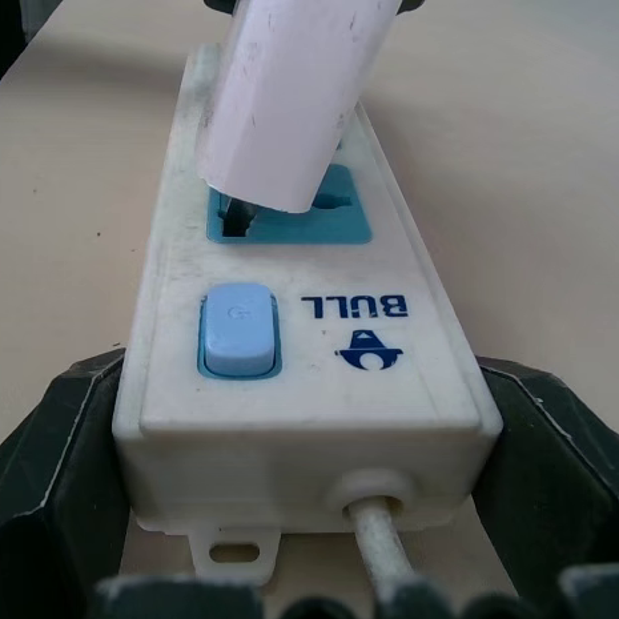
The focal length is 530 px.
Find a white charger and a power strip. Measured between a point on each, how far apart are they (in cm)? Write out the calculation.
White charger: at (284, 95), depth ≈ 8.2 cm
Power strip: at (300, 349), depth ≈ 8.2 cm
Gap across the image ≈ 4.0 cm
Depth gap = 8.2 - 8.2 = 0.0 cm
Total distance = √(gap across the image² + depth gap²) = √(4.0² + 0.0²) = 4.0 cm
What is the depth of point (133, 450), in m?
0.072
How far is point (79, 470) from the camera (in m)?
0.065
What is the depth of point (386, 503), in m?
0.081
